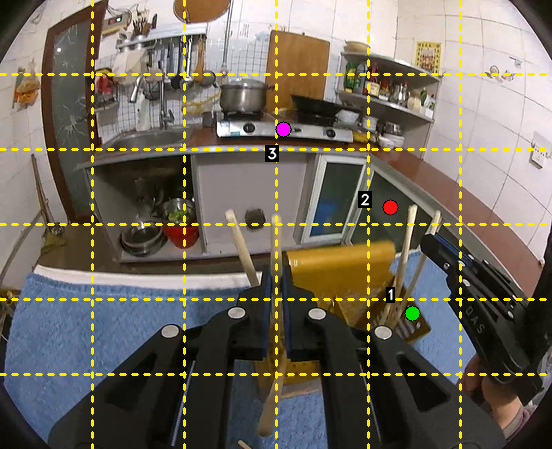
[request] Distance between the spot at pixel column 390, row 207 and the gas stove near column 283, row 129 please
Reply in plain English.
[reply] Straight-line distance, the spot at pixel column 390, row 207 to the gas stove near column 283, row 129: 65 centimetres.
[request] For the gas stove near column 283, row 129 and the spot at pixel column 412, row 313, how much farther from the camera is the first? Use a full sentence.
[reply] The camera's distance to the gas stove near column 283, row 129 is greater than its distance to the spot at pixel column 412, row 313 by 78 centimetres.
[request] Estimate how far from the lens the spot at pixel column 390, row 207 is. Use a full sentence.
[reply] In camera coordinates, the spot at pixel column 390, row 207 has a depth of 96 centimetres.
